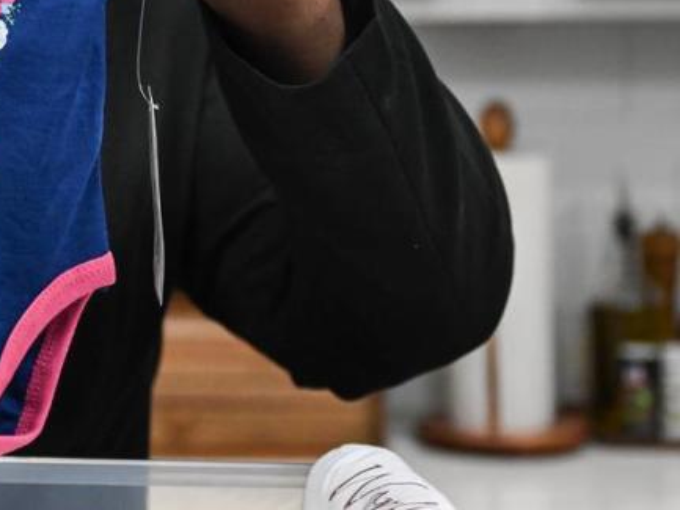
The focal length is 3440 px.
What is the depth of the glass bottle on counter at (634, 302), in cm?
256.6
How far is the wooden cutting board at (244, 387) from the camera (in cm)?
236.7
